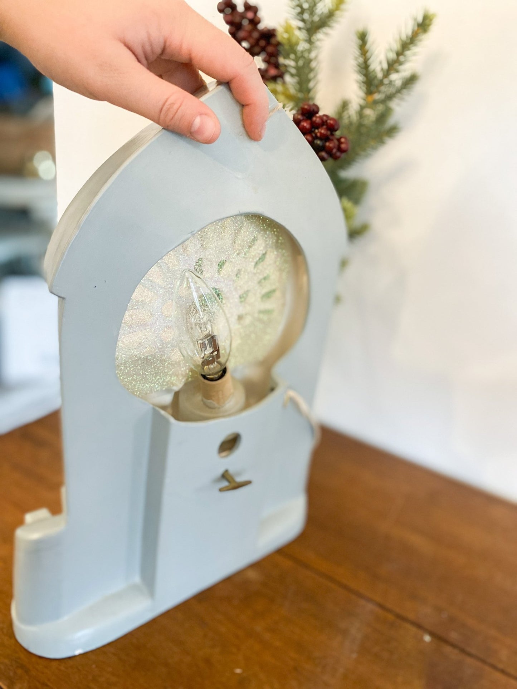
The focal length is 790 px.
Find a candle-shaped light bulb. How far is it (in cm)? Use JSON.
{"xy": [201, 326], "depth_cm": 52.5}
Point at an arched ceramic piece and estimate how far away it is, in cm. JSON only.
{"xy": [131, 442], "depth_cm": 52.6}
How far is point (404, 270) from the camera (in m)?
0.751
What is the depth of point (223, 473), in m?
0.565
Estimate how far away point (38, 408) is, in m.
0.778
